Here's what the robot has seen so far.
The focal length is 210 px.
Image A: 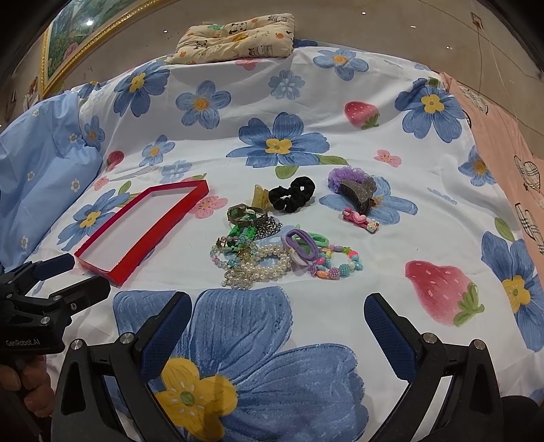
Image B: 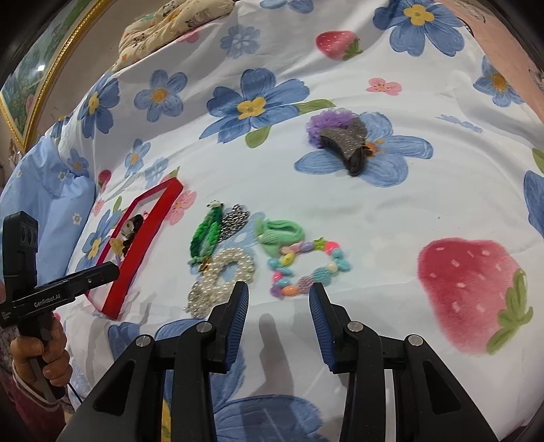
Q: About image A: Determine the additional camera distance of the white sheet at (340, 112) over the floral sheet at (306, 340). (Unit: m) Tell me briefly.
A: Just about 0.382 m.
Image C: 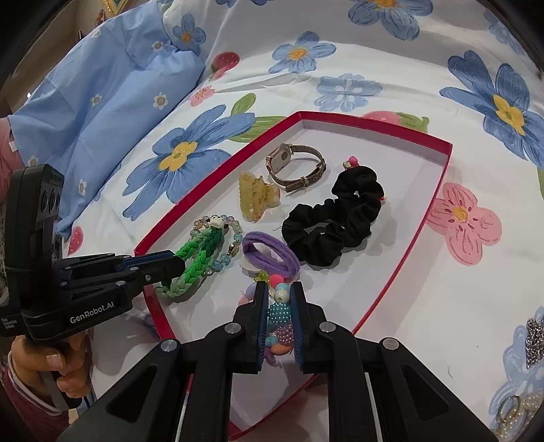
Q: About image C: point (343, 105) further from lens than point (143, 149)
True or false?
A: False
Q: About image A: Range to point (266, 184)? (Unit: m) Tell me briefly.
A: 0.423 m.
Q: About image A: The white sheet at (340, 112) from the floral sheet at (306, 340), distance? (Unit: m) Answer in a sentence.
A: It's about 0.628 m.
